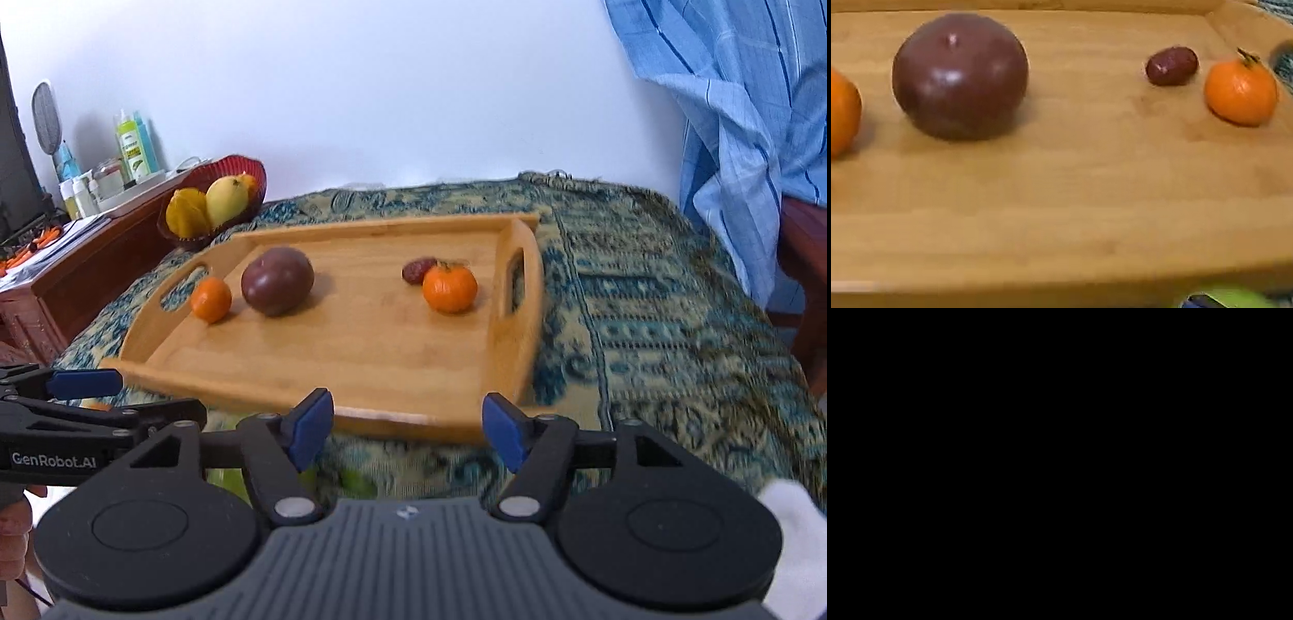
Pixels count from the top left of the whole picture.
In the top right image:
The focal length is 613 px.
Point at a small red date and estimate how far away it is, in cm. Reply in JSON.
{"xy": [1172, 65], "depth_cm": 32.9}
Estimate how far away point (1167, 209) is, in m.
0.259
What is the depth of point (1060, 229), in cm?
24.8
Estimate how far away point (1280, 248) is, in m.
0.215
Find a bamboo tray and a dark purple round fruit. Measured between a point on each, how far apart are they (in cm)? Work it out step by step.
Bamboo tray: pixel (1004, 210), depth: about 25.4 cm
Dark purple round fruit: pixel (961, 75), depth: about 26.8 cm
Offset in the image plane: about 6.1 cm
Depth offset = 26.8 - 25.4 = 1.4 cm
Total distance = sqrt(offset in the image plane^2 + depth offset^2) = sqrt(6.1^2 + 1.4^2) = 6.3 cm
